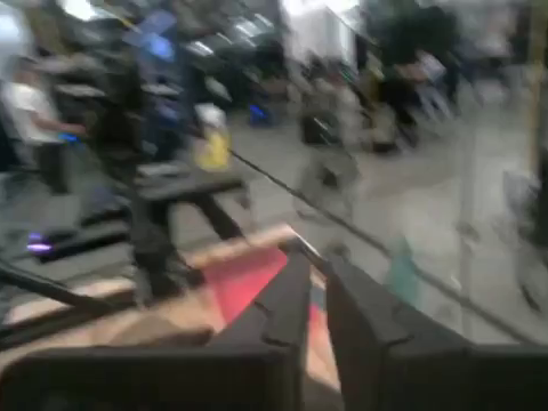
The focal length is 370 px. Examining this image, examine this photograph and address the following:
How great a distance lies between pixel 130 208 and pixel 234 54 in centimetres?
485.7

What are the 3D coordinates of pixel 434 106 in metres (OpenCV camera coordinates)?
(2.045, -1.258, 4.662)

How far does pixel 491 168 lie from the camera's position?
3.55 meters

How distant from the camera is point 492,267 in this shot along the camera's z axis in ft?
7.24

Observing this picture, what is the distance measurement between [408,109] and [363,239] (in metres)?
2.62

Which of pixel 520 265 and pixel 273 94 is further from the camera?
pixel 273 94

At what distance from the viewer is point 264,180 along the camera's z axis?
4.41 m

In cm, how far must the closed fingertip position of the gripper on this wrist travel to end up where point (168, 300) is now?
82.6

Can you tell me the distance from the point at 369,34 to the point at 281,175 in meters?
2.06

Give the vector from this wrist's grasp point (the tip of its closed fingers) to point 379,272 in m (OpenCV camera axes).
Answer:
(0.677, 0.417, 2.290)

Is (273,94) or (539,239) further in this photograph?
(273,94)

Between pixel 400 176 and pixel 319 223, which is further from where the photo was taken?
pixel 400 176

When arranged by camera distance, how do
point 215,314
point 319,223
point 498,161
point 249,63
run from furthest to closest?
point 249,63
point 498,161
point 319,223
point 215,314

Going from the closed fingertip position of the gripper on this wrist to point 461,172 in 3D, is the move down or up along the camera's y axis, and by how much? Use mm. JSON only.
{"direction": "up", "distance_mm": 351}

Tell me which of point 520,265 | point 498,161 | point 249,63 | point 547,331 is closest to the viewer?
point 547,331

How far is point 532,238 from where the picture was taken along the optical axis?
2.39 meters

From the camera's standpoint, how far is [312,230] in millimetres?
3062

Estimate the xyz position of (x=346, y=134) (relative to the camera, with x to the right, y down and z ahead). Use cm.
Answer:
(96.9, -95.1, 492.9)

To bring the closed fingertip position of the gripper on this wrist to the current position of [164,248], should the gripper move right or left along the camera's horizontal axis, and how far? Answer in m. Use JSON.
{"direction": "left", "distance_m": 0.262}

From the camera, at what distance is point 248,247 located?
3.367 ft

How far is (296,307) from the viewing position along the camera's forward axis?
0.234 ft

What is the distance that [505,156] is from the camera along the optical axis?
3.68 metres

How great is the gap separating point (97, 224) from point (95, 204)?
14.2cm

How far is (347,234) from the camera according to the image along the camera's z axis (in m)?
2.92

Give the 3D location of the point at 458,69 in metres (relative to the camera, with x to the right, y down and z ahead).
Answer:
(2.273, -1.681, 4.492)

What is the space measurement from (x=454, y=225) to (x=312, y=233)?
1093mm

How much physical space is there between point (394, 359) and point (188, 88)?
1.19m
